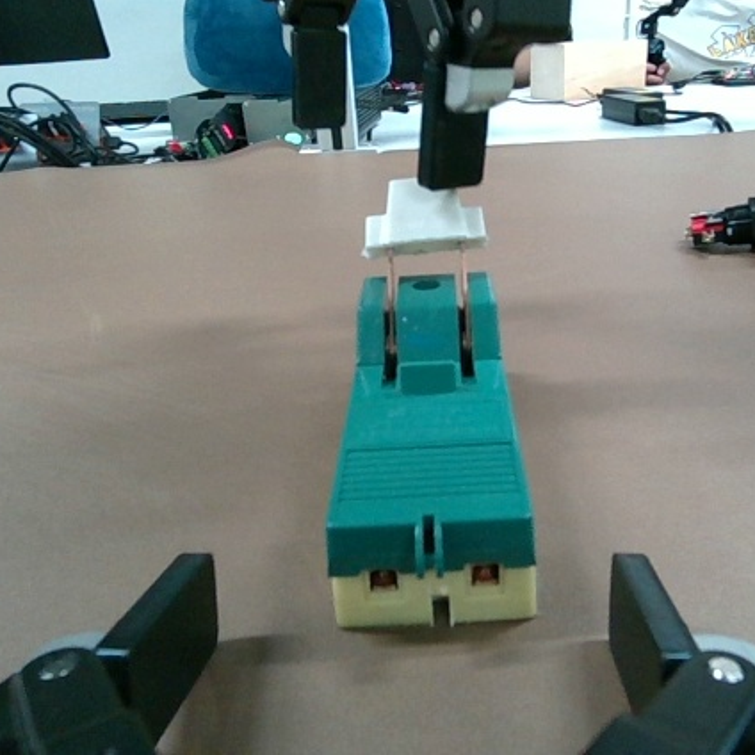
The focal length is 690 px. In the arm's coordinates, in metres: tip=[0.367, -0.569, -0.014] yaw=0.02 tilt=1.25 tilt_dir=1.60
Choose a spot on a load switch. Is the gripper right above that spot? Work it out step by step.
Load switch: at (430, 454)
Where the gripper would land: (412, 596)
Gap right in the picture ≈ 0.006 m
Gap up in the picture ≈ 0.008 m
Picture right, in the arm's axes = (cos(yaw), sin(yaw)) = (cos(0.02), sin(0.02)) = (1.000, 0.020)
Picture up, in the arm's axes = (-sin(yaw), cos(yaw)) = (-0.020, 1.000)
Move = gap right × picture right + gap up × picture up = 0.006 × (1.000, 0.020) + 0.008 × (-0.020, 1.000) = (0.006, 0.008) m
New position = tip + move = (0.367, -0.569) + (0.006, 0.008) = (0.373, -0.561) m
Distance to move = √(0.006² + 0.008²) = 0.010 m
Lined up (within 0.02 m)? 0.010 < 0.02, so yes
